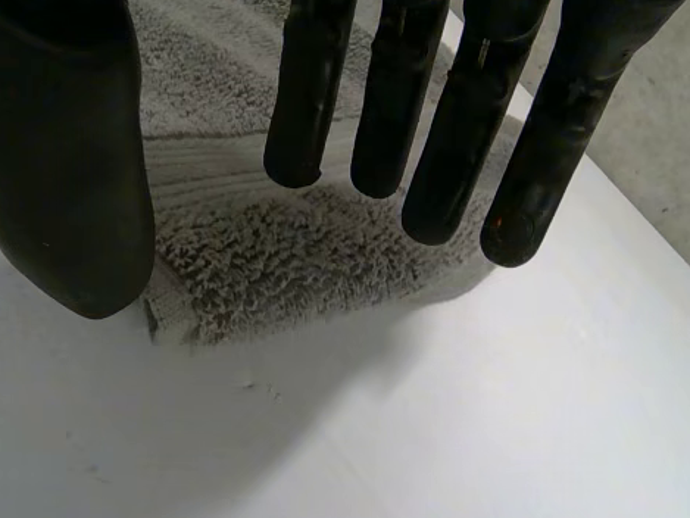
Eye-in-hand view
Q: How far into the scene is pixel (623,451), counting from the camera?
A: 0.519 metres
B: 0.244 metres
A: B
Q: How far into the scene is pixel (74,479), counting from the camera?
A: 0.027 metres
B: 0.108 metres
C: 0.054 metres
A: B
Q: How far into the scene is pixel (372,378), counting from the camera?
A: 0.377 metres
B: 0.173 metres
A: B
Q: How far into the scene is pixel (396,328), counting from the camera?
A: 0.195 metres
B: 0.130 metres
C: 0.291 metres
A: A
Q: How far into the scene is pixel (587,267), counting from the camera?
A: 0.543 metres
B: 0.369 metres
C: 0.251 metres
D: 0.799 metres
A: B
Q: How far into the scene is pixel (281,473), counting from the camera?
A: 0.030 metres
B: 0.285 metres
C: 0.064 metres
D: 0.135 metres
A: D
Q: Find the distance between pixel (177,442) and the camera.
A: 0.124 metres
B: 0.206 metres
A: A
